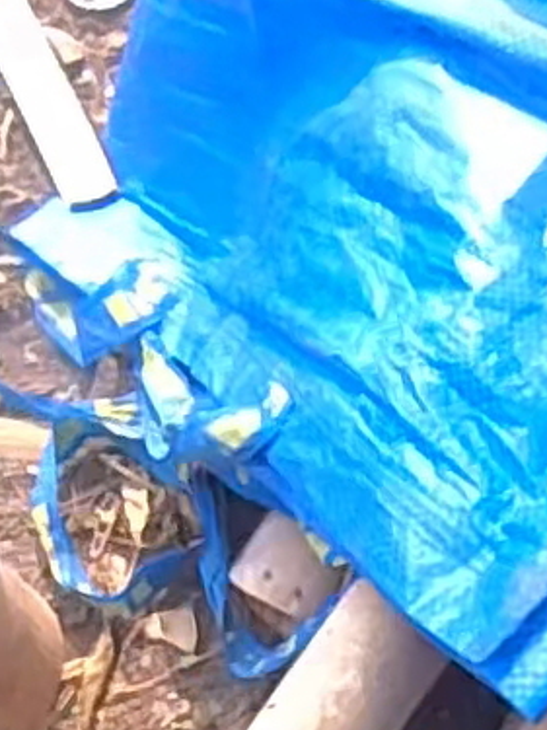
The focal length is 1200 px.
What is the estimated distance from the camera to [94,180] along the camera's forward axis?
0.825 meters

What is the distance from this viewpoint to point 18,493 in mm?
739

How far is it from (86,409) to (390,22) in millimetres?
286

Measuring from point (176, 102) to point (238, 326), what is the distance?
0.524 ft

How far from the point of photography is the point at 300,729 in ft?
1.739

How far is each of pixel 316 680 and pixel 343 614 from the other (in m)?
0.034

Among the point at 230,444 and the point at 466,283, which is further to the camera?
the point at 230,444

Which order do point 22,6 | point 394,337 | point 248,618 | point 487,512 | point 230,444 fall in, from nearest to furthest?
point 487,512
point 394,337
point 230,444
point 248,618
point 22,6

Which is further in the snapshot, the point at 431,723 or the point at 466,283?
the point at 431,723

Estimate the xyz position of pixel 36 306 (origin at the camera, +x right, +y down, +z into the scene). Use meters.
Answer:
(-0.155, -0.037, 0.791)

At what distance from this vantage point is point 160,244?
0.791 m

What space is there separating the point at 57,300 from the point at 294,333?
0.737 ft

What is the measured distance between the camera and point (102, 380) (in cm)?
77.3

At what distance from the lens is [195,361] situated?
729 mm

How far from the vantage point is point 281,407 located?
612 mm

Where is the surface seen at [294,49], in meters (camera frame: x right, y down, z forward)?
(0.011, -0.171, 0.691)

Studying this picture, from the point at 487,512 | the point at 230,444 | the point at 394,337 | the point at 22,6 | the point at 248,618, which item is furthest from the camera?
the point at 22,6

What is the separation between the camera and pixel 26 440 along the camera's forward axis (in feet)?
2.465

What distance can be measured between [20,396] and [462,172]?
321 mm

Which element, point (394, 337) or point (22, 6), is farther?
point (22, 6)

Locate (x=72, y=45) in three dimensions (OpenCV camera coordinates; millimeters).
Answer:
(-141, -220, 875)

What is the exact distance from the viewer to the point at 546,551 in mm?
475

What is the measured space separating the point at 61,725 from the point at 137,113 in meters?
0.386
